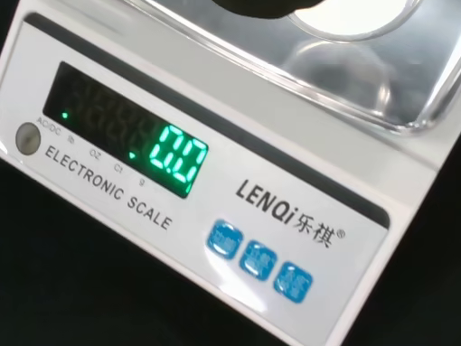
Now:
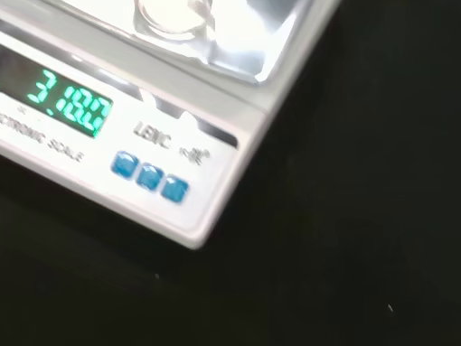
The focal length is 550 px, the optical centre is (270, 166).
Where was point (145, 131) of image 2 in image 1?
[253, 193]
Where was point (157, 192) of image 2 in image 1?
[268, 285]
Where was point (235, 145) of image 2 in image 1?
[384, 224]
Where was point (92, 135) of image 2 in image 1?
[184, 191]
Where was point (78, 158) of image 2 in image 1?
[164, 225]
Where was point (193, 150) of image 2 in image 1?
[321, 227]
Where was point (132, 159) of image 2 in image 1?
[234, 233]
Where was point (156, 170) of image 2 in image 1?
[267, 252]
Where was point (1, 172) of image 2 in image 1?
[77, 228]
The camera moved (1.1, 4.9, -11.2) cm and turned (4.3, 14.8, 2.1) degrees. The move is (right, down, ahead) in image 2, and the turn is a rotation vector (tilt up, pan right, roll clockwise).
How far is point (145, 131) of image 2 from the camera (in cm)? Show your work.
Match in image 1: (253, 193)
Lens distortion: small
Without the rotation = (253, 193) rotated by (-4.3, -14.8, -2.1) degrees = (108, 240)
Parallax in y = 240 − 131 = 109 px
Pixels from centre = 240 − 166 = 74 px
Depth = (focal length × move down − pixels from centre × move ahead) / parallax = (550 × 4.9 − 74 × (-11.2)) / 109 = (2695 − (-828.8)) / 109 = 3523.8 / 109 = 32.3 cm
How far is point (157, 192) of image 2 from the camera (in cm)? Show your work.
Match in image 1: (268, 285)
Lens distortion: small
Without the rotation = (268, 285) rotated by (-4.3, -14.8, -2.1) degrees = (126, 337)
Parallax in y = 337 − 192 = 145 px
Pixels from centre = 337 − 166 = 171 px
Depth = (focal length × move down − pixels from centre × move ahead) / parallax = (550 × 4.9 − 171 × (-11.2)) / 145 = (2695 − (-1915.2)) / 145 = 4610.2 / 145 = 31.8 cm
